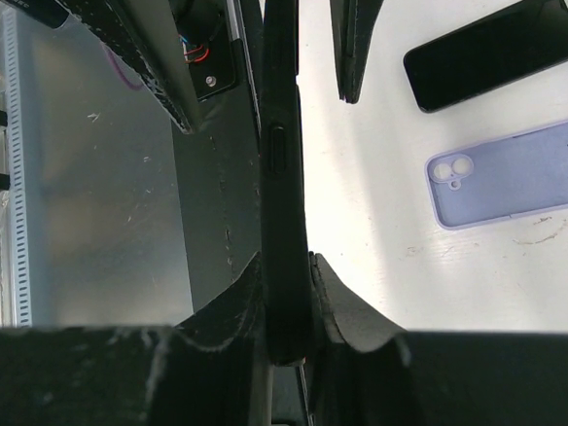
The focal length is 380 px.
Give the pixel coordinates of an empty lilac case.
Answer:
(520, 186)

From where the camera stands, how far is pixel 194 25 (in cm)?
46.9

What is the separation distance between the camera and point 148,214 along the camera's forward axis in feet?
1.728

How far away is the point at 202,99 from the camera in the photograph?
499 millimetres

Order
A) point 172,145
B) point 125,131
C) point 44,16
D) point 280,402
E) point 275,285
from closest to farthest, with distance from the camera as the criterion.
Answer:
1. point 275,285
2. point 280,402
3. point 172,145
4. point 125,131
5. point 44,16

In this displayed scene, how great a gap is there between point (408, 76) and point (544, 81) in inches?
4.75

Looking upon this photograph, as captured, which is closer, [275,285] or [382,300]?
[275,285]

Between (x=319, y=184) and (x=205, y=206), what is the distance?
155 mm

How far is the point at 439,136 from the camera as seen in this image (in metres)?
0.372

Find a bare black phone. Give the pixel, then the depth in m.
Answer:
(492,50), 0.352 m

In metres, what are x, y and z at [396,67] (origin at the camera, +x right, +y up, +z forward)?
(0.119, 0.154, 0.396)

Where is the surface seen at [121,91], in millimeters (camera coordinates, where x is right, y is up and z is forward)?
(-244, 182, 572)

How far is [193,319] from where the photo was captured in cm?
8.2

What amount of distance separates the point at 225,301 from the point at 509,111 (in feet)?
1.179

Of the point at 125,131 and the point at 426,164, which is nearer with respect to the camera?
the point at 426,164

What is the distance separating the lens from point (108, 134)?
1.890 feet

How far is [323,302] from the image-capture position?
0.092 m

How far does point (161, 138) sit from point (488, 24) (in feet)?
1.348

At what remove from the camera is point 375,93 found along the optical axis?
0.403 metres
